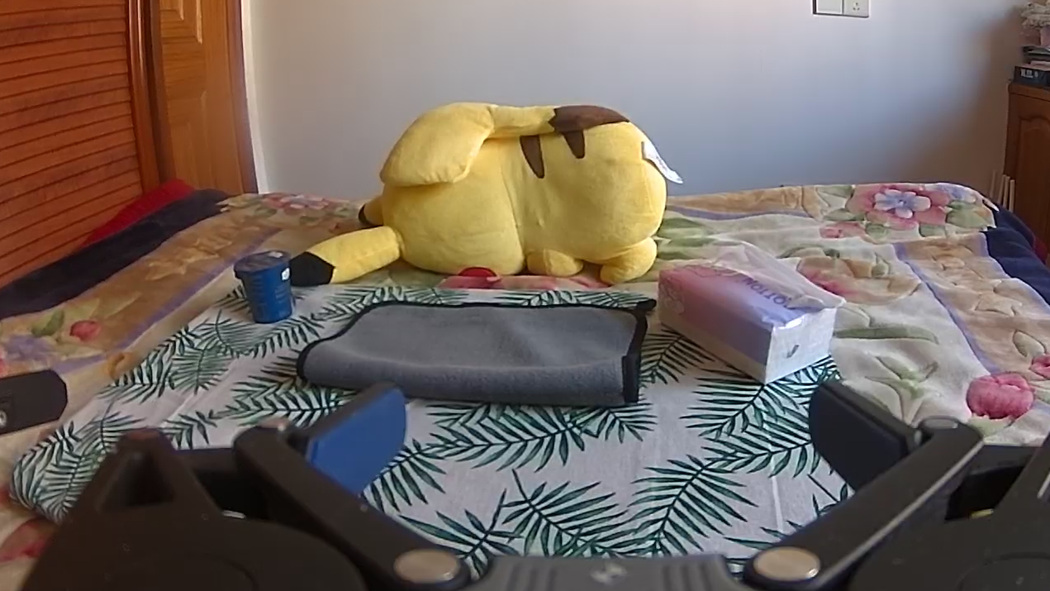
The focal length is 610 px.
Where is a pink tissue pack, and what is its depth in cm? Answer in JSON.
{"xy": [747, 307], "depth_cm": 48.7}
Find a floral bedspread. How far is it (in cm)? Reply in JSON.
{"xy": [935, 329], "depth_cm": 57.9}
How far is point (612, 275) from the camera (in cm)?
76.4
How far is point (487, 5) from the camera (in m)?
1.643
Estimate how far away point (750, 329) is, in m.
0.481
